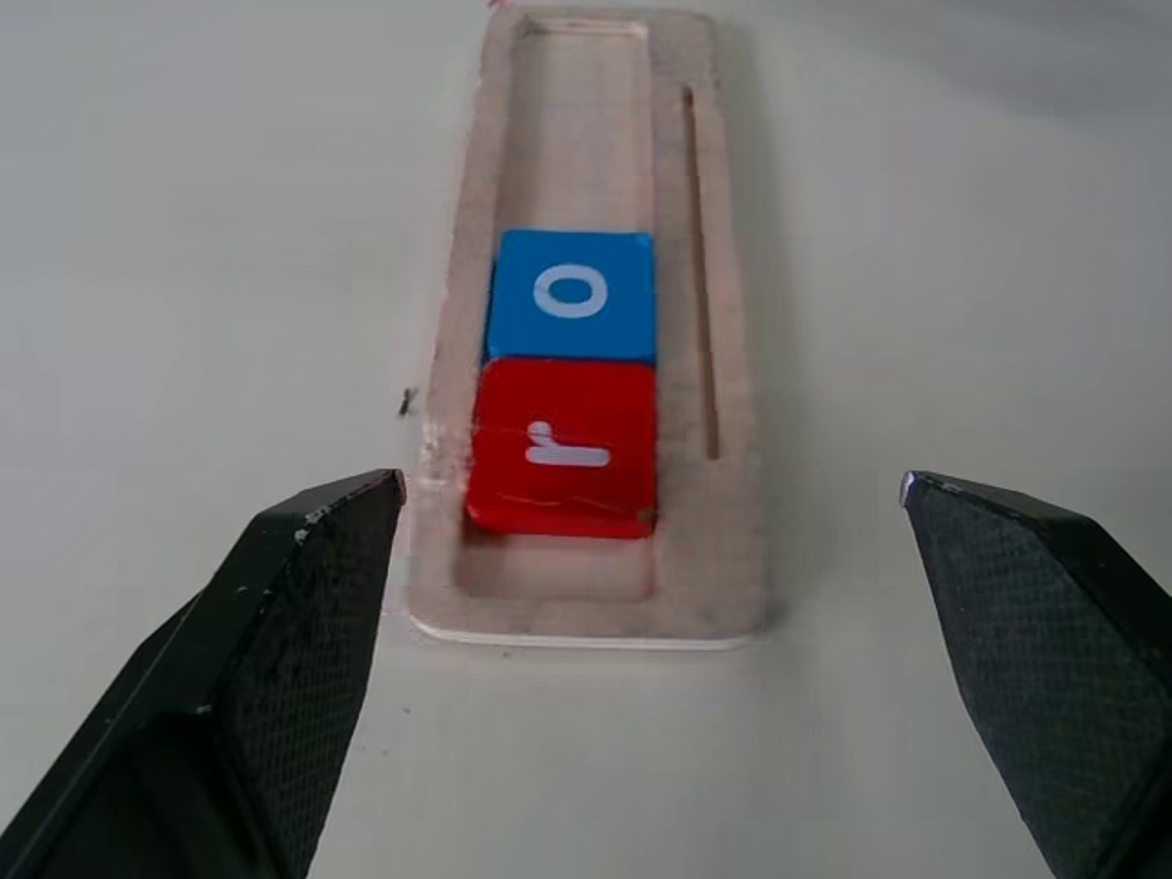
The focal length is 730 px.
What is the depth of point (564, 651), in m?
0.116
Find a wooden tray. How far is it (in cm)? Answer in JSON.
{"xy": [596, 123], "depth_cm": 16.5}
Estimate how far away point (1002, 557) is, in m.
0.079
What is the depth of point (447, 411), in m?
0.130
